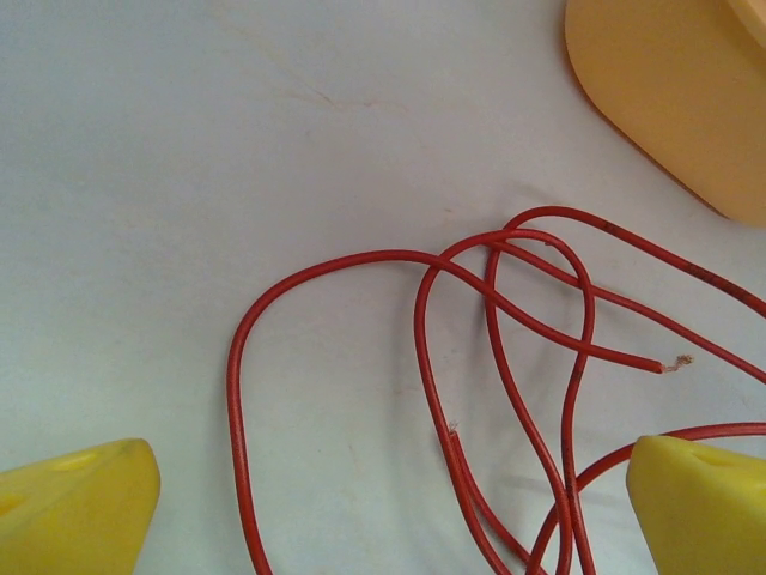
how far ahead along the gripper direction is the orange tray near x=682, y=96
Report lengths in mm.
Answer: About 97 mm
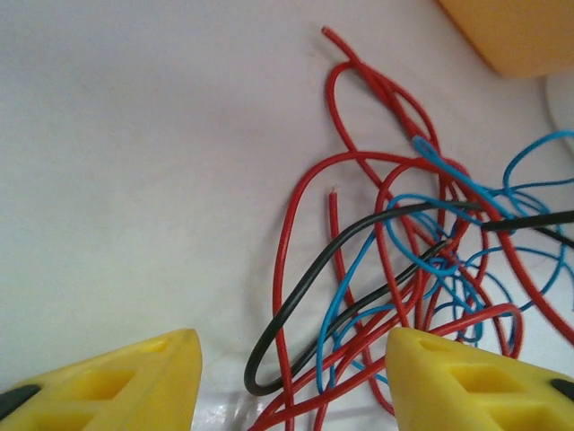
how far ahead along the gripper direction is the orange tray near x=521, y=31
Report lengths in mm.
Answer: About 122 mm
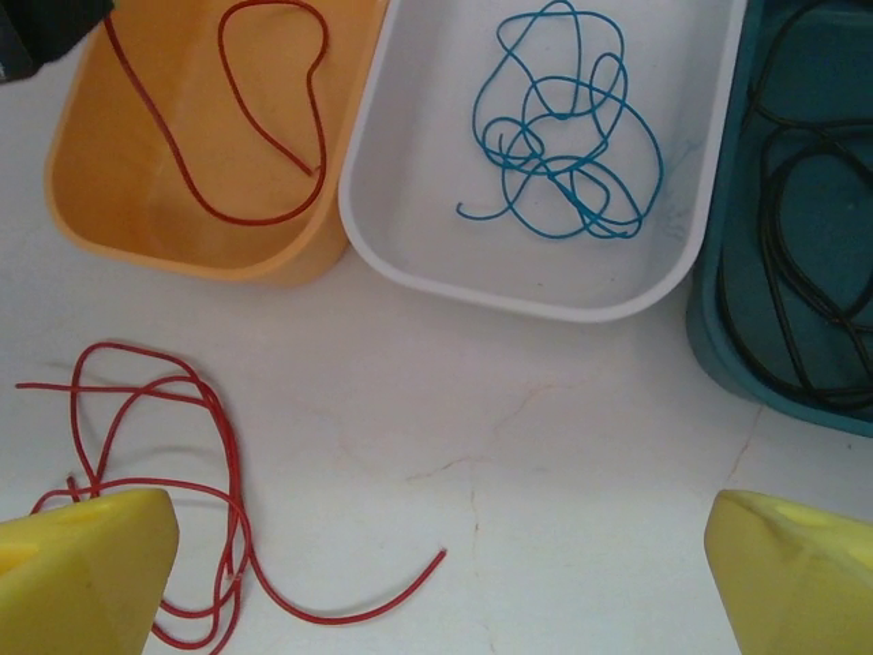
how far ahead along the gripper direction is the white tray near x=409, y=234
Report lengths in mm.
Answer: About 231 mm
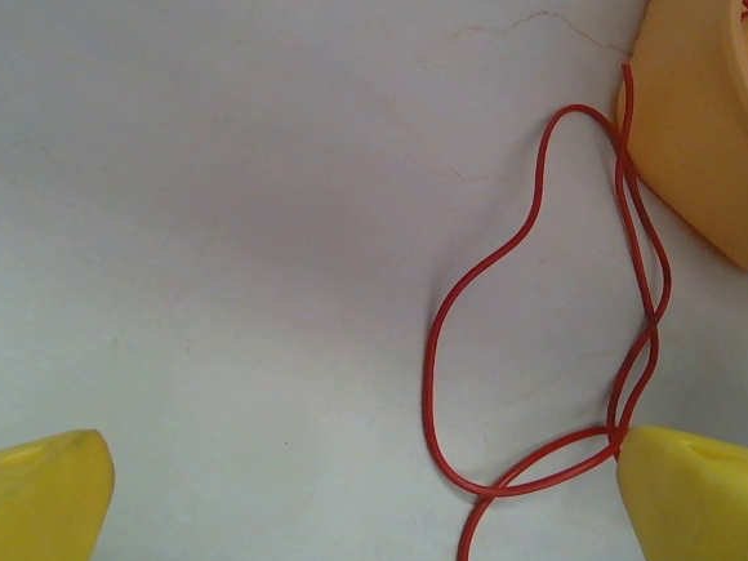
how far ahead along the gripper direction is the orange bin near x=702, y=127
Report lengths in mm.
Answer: About 143 mm
